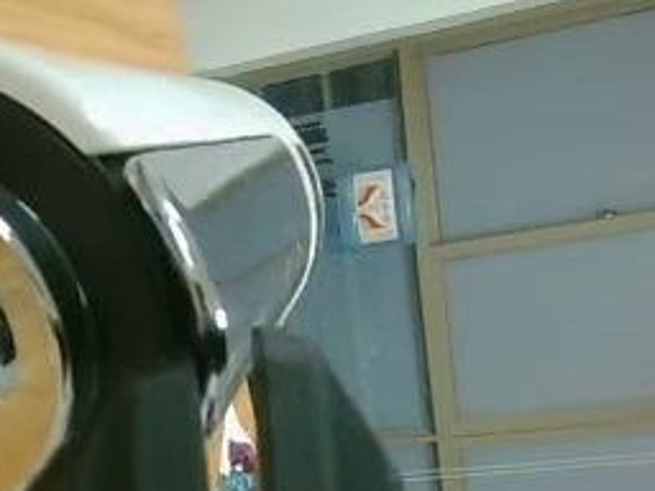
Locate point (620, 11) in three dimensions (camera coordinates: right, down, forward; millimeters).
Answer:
(691, -540, 2098)

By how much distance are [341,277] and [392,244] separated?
16.8 cm

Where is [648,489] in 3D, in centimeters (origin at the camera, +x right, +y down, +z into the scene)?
(95.0, 72.2, 229.1)

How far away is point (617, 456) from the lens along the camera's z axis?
7.467 ft

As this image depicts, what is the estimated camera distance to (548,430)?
7.471 feet

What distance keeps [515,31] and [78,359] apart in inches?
83.56

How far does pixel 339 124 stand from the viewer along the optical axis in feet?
7.073

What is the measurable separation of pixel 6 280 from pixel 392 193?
208.3cm

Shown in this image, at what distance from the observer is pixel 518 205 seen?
2.177m

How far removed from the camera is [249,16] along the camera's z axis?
1864 millimetres

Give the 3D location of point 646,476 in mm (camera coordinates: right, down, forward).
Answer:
(936, 680, 2282)

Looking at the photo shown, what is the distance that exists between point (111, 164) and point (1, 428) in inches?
1.86

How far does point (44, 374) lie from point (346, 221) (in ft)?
6.849

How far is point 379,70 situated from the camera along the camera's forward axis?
213.6 cm

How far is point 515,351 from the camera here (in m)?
2.242

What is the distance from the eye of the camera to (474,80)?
213.8cm

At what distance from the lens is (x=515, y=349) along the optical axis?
7.350 ft
